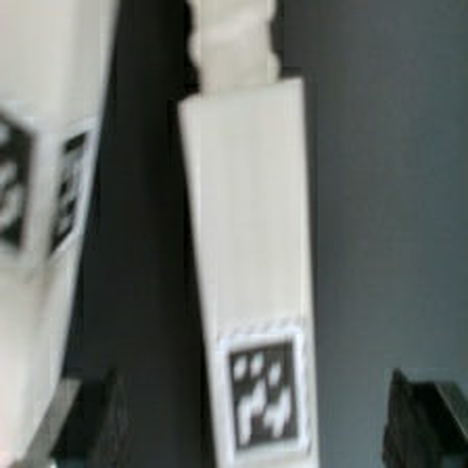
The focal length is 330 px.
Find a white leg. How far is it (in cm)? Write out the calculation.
Location: (247, 209)
Edge pixels: (198, 277), (309, 273)
Size in the image = √((309 − 198)² + (277 − 273)²) = 111 px
Actual size ≈ 3.3 cm
Depth = focal length × actual size ÷ size in the image = 330 × 3.3 ÷ 111 = 9.8 cm
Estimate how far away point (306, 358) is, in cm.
10.1
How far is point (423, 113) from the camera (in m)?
0.13
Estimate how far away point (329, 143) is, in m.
0.13
